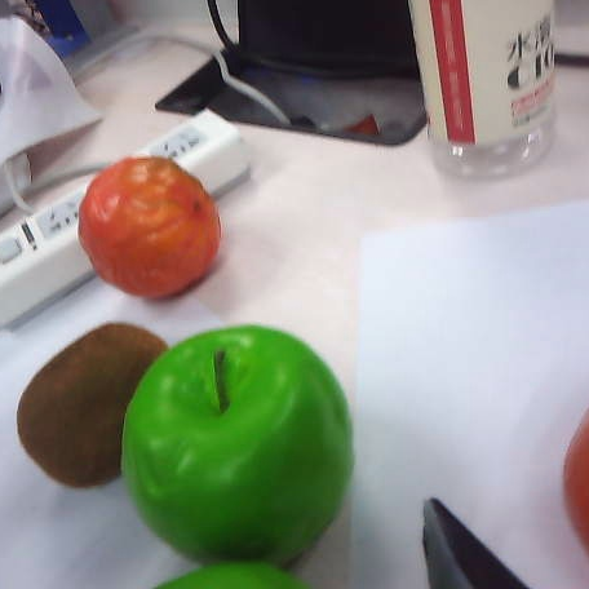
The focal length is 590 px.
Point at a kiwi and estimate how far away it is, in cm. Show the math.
Pixel: (75, 401)
Edges: (53, 478), (112, 323)
Apparent span = sqrt((112 - 53)^2 + (478 - 323)^2) = 166 px
Actual span ≈ 6.7 cm
Distance = focal length * actual span / apparent span = 590 * 6.7 / 166 = 23.8 cm
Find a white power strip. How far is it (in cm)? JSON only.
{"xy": [26, 266], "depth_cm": 35.4}
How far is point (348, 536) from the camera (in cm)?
21.1
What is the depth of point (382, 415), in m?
0.24
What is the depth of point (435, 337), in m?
0.26
